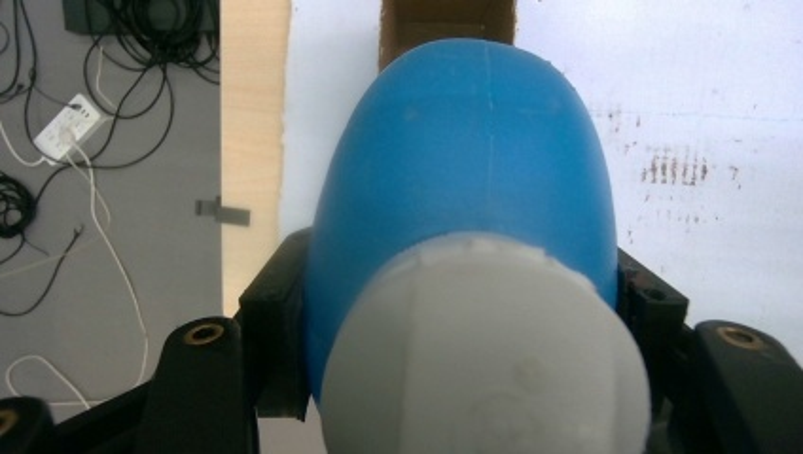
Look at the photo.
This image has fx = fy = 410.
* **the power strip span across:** 99 mm
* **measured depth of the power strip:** 1165 mm
